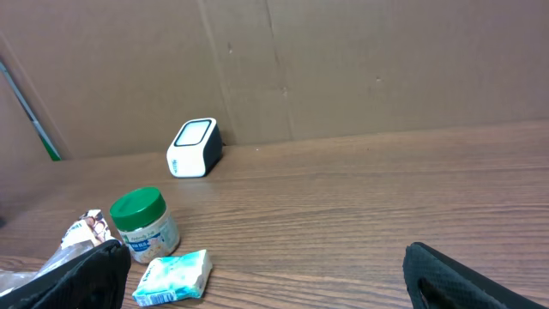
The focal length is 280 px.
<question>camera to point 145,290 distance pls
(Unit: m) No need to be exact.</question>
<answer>0.30</answer>
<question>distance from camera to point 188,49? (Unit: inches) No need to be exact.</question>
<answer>25</answer>
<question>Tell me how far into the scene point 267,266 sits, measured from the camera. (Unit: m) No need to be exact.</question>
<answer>0.33</answer>
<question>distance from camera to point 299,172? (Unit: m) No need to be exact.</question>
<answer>0.52</answer>
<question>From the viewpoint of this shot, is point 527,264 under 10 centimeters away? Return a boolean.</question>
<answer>False</answer>
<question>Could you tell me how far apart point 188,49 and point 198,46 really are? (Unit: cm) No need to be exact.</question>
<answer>3</answer>
